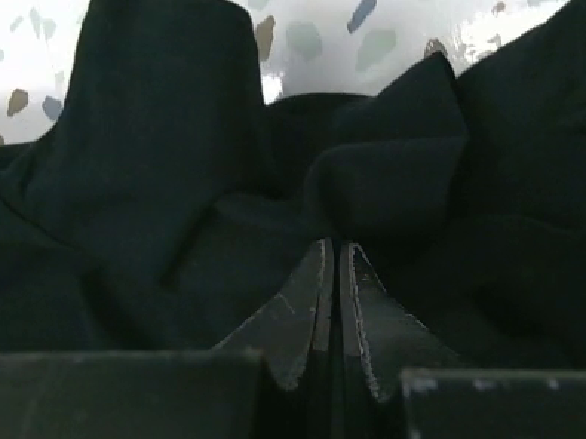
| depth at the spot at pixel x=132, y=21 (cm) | 19.0 |
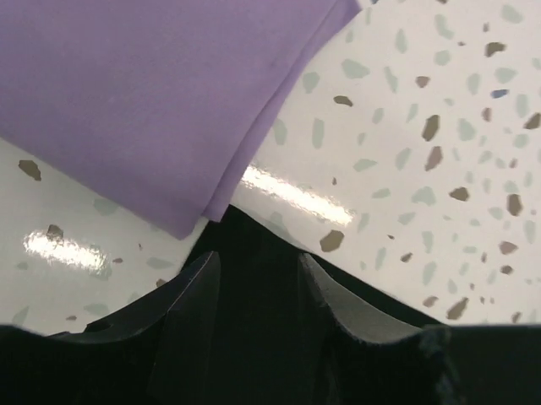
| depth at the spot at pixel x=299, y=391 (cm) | 24.5 |
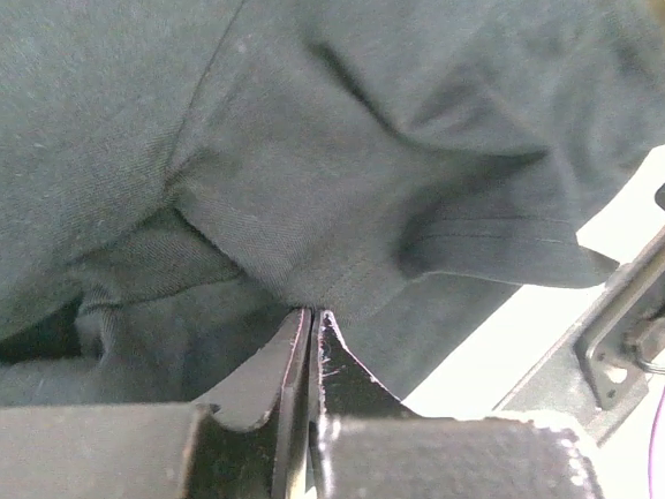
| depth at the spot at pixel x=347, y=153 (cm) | 14.1 |
